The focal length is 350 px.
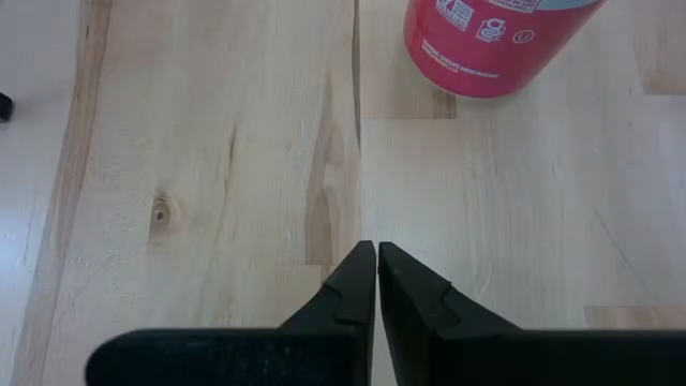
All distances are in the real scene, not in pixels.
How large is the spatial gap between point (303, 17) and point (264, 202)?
9.3 centimetres

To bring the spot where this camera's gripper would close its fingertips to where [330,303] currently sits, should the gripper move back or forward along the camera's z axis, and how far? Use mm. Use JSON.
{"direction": "back", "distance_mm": 43}

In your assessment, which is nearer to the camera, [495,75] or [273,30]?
[495,75]

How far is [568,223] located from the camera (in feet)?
0.470

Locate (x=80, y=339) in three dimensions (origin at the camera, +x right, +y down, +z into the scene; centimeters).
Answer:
(-10.2, 5.5, 13.2)

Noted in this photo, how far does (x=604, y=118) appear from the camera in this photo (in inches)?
6.10

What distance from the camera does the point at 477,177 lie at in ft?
0.486

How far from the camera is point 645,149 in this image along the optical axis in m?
0.151

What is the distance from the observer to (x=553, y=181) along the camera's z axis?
148 millimetres

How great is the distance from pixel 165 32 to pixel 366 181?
12.1 cm

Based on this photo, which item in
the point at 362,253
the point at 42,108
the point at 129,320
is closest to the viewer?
the point at 362,253

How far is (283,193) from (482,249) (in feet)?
0.279

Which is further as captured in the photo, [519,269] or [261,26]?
[261,26]

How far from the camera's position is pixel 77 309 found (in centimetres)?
13.5

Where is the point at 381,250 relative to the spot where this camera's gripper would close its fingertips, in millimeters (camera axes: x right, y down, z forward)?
(0, -4, -12)

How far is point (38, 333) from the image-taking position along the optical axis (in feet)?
0.434

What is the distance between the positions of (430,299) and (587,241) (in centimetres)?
11.0

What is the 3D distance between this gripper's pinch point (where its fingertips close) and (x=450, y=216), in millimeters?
49

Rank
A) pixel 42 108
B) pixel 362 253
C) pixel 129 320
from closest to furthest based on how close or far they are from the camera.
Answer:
pixel 362 253, pixel 129 320, pixel 42 108

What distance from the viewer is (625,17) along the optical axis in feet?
0.552

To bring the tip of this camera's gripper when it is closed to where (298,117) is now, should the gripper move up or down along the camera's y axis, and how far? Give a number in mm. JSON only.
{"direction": "up", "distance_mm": 54}

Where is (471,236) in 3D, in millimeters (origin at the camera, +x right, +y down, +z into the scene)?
(51, 16, 142)

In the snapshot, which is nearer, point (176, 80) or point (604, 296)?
point (604, 296)

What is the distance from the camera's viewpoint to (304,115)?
155mm

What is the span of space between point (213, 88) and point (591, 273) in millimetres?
180

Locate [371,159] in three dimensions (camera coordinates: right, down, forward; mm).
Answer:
(11, -16, 150)

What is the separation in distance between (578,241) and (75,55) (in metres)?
0.240
